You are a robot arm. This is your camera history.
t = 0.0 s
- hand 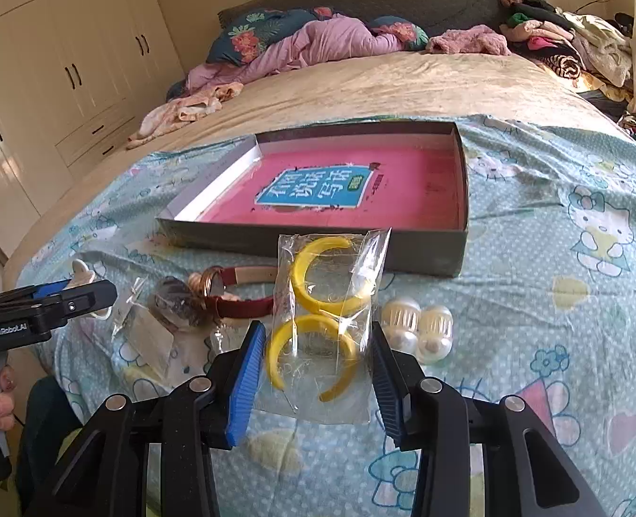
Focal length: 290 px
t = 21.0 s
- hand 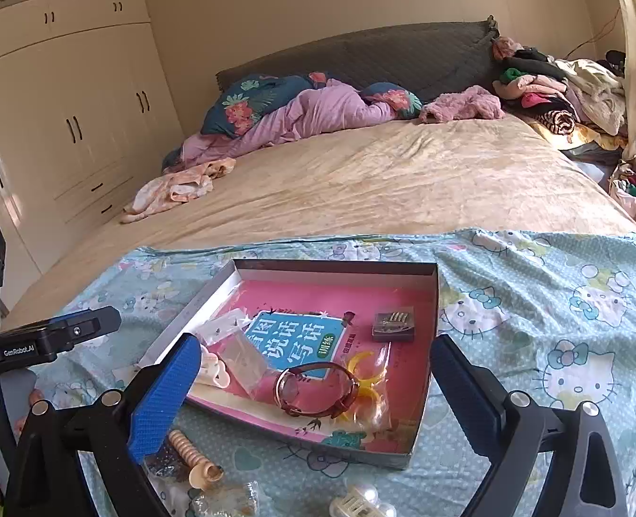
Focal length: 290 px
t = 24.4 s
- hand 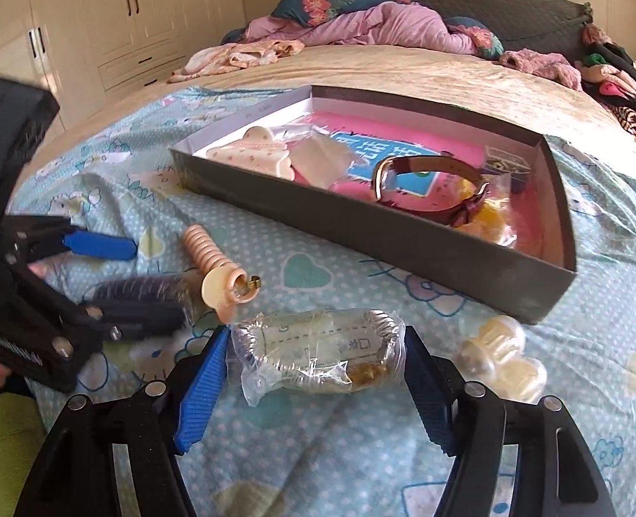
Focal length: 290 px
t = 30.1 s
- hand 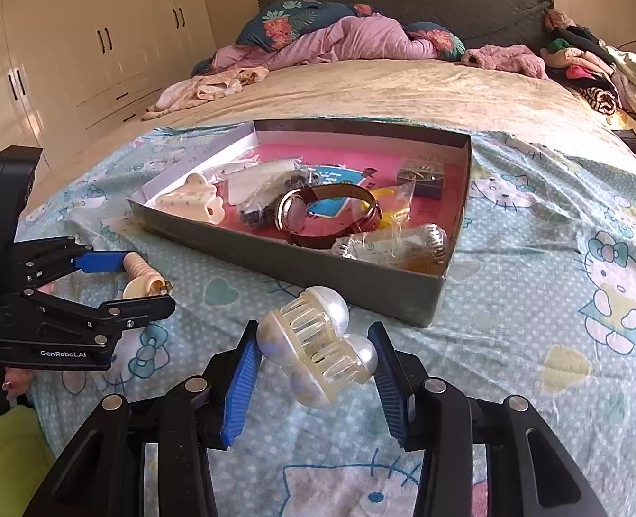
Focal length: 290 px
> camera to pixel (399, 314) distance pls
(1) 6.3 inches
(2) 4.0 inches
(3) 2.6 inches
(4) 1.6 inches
(1) 6.3 inches
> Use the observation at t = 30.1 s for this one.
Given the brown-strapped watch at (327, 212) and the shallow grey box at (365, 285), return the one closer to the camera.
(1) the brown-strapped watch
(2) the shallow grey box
(2) the shallow grey box
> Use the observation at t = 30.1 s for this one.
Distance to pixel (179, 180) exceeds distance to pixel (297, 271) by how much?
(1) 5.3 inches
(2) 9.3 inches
(1) 5.3 inches
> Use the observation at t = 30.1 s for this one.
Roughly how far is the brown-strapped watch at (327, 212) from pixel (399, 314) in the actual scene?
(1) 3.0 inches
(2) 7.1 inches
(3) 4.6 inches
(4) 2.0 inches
(3) 4.6 inches
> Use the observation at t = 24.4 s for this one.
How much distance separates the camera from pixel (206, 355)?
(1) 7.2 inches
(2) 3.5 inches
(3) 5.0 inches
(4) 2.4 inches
(2) 3.5 inches
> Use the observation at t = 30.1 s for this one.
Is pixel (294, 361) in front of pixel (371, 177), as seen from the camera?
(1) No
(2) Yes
(2) Yes
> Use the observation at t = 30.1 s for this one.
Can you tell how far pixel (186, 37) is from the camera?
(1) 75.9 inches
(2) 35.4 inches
(1) 75.9 inches
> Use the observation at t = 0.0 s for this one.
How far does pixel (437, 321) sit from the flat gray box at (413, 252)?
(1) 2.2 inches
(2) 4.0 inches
(1) 2.2 inches
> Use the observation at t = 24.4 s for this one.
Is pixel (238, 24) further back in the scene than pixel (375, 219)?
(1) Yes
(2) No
(1) Yes
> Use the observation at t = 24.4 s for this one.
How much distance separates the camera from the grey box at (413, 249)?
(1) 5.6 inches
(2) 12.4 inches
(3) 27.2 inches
(1) 5.6 inches
